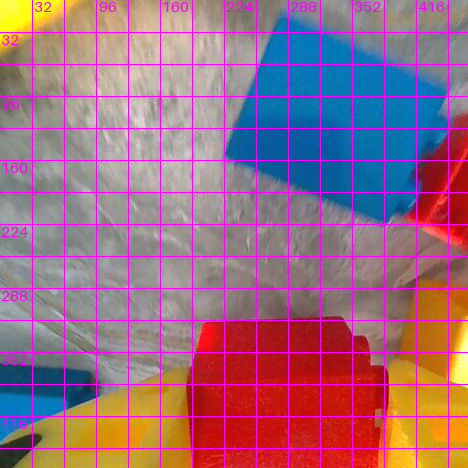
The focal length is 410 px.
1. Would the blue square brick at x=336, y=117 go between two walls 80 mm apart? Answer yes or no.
Yes.
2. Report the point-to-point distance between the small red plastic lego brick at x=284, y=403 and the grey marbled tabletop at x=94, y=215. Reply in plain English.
The grey marbled tabletop at x=94, y=215 lies at a distance from the small red plastic lego brick at x=284, y=403 of about 77 mm.
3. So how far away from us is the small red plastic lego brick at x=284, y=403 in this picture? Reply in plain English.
The scene depth at the small red plastic lego brick at x=284, y=403 is 82 mm.
